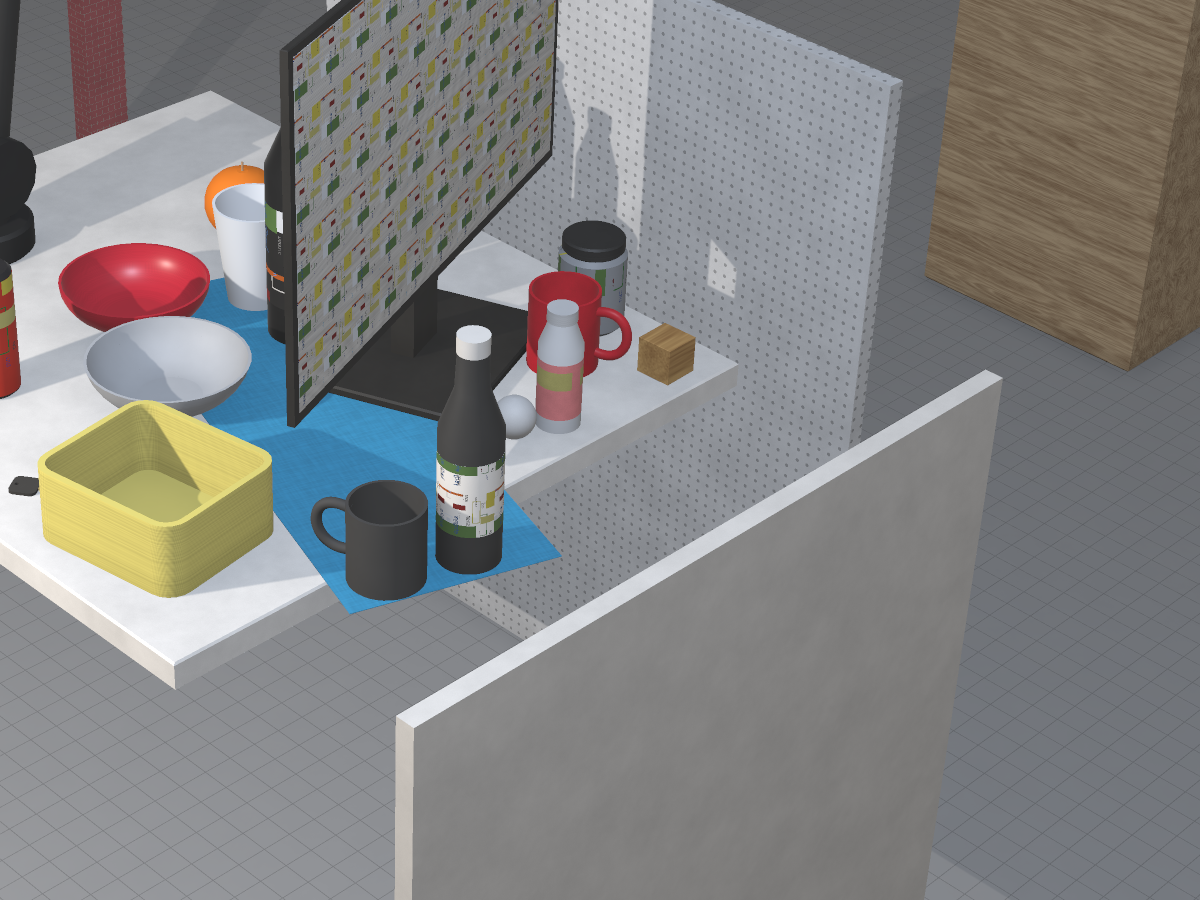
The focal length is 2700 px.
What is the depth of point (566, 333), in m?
2.542
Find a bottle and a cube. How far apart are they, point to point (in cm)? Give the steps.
Bottle: pixel (470, 463), depth ≈ 233.0 cm
Cube: pixel (666, 354), depth ≈ 266.0 cm
Gap across the image ≈ 20.7 cm
Depth gap = 266.0 - 233.0 = 33.0 cm
Distance = √(gap across the image² + depth gap²) = √(20.7² + 33.0²) = 39.0 cm
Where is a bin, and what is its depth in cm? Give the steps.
Location: (161, 486)
Edge pixels: (49, 450), (259, 544)
Size in the image = √((259 - 49)² + (544 - 450)²) = 230 px
True size ≈ 20.3 cm
Depth = focal length × true size / size in the image = 2700 × 20.3 / 230 = 238.3 cm
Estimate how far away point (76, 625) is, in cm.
347.4
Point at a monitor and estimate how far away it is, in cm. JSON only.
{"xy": [403, 188], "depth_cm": 252.1}
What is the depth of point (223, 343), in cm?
264.4
